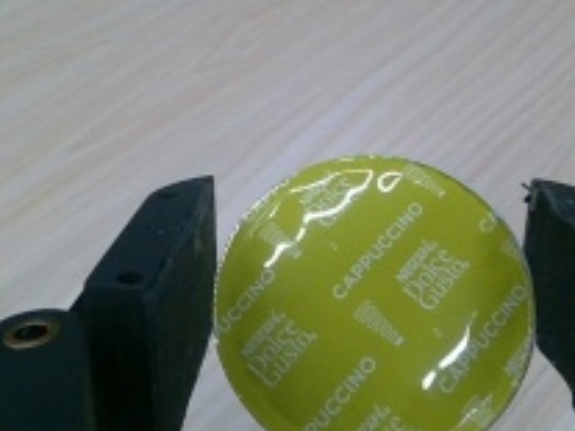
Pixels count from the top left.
### Compare the depth of the point at (270, 43) and the point at (498, 321). Which is farther?
The point at (270, 43).

### Compare the depth of the point at (59, 107) and the point at (518, 368). Which is farther?
The point at (59, 107).

### Compare the depth of the point at (54, 229) and the point at (334, 257). Which is farther?
The point at (54, 229).

### What distance separates the point at (231, 226) from the camera? Give it in centimeters.
25.1 cm.

### Checking: how far is the point at (334, 257) from the point at (518, 368)? Give it in centimeters.
2.9 cm.

